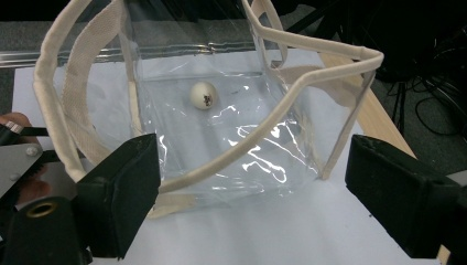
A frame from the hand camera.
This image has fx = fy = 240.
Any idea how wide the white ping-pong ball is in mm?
41 millimetres.
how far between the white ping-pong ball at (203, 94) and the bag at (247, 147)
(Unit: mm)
255 millimetres.
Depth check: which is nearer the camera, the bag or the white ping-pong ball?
The bag.
